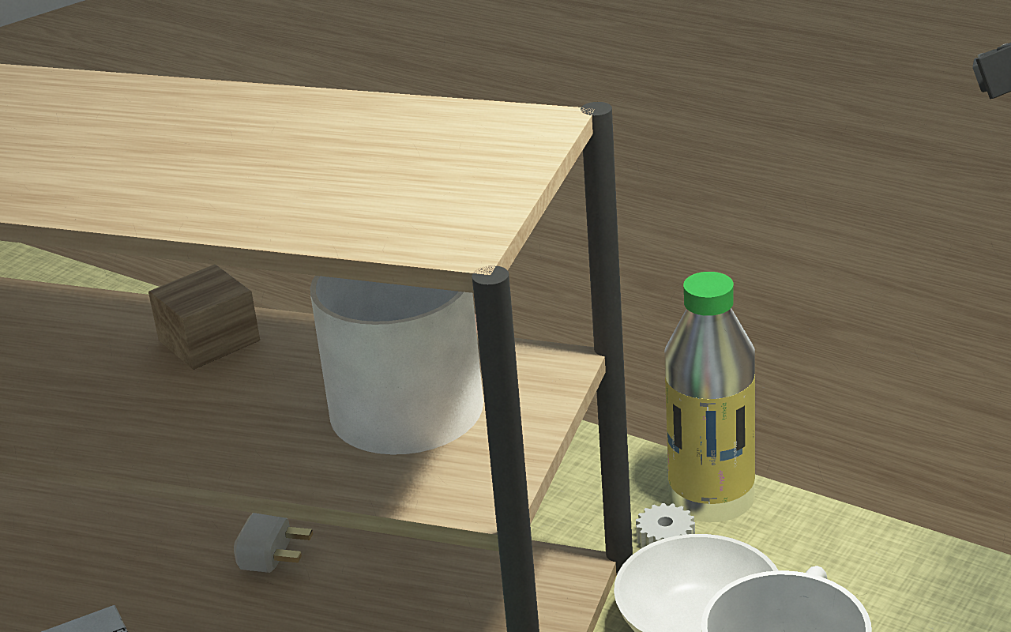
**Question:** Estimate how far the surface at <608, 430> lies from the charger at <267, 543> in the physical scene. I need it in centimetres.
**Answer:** 22.8

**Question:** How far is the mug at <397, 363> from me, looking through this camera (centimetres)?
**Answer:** 91.3

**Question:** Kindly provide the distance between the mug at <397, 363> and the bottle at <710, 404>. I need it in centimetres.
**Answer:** 25.0

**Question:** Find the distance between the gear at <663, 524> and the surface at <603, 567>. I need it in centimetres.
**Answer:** 5.8

